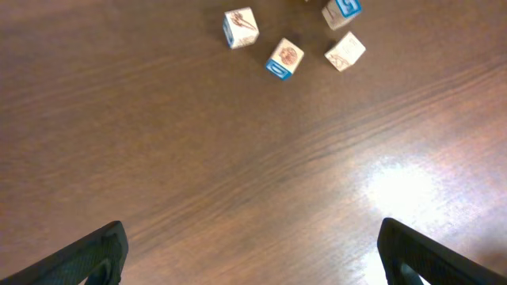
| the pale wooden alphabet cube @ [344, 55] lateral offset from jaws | 4.3 inches to the right |
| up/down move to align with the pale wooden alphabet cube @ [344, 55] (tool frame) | 1.2 inches up |
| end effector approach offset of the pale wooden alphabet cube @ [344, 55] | 10.1 inches |
